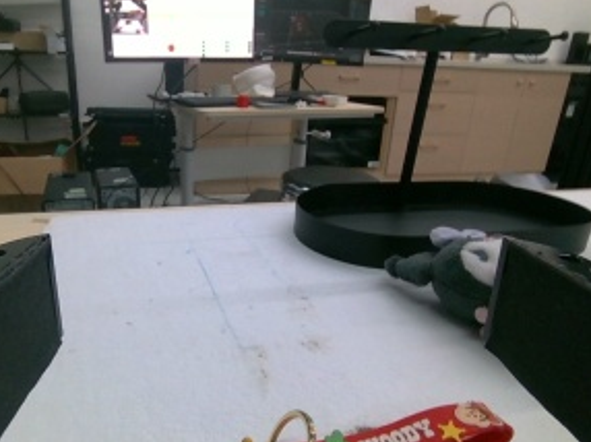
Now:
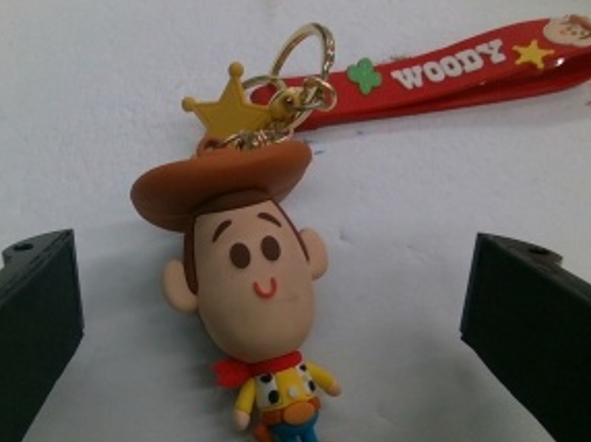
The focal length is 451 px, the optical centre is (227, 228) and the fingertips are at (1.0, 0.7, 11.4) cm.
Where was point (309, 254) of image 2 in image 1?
out of view
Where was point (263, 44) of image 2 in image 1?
[260, 414]
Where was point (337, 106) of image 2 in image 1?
out of view
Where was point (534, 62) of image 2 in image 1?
[454, 438]
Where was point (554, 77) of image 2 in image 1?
out of view
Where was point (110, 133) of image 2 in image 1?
out of view
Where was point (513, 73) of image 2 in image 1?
out of view
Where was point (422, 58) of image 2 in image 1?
[377, 431]
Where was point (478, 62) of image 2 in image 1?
[416, 436]
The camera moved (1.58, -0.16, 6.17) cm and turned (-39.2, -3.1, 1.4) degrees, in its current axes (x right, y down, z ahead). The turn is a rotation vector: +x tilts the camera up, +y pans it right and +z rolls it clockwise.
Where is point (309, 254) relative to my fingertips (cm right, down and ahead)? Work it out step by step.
Same point in image 1: out of view, so can't triangulate
Depth by eye ≈ 9.7 cm
Right of the camera = (x - centre x) * depth / focal length = (309 - 227) * 9.7 / 451 = 1.8 cm
Down from the camera = (y - centre y) * depth / focal length = (254 - 228) * 9.7 / 451 = 0.6 cm
From the fingertips = (right, down, depth) - fingertips = (1.8, 0.6, 9.7) - (1.0, 0.7, 11.4) = (0.8, -0.1, -1.7) cm
Between the fingers? yes
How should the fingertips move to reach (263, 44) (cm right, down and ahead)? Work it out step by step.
Same point in image 1: (260, 414)
Lens distortion: small
Without the rotation = (260, 414) rotated by (39.2, 3.1, -1.4) degrees = (285, 91)
Disparity in y = 91 - 44 = 47 px
Pixels from centre = 91 - 228 = -137 px
Depth = (focal length * move down - pixels from centre * move ahead) / disparity = (451 * (-0.16) - (-137) * 6.17) / 47 = (-72.16 - (-845.29)) / 47 = 773.13 / 47 = 16.4 cm
Right of the camera = (x - centre x) * depth / focal length = (263 - 227) * 16.4 / 451 = 1.3 cm
Down from the camera = (y - centre y) * depth / focal length = (44 - 228) * 16.4 / 451 = -6.7 cm
From the fingertips = (right, down, depth) - fingertips = (1.3, -6.7, 16.4) - (1.0, 0.7, 11.4) = (0.3, -7.4, 5.0) cm
Between the fingers? no
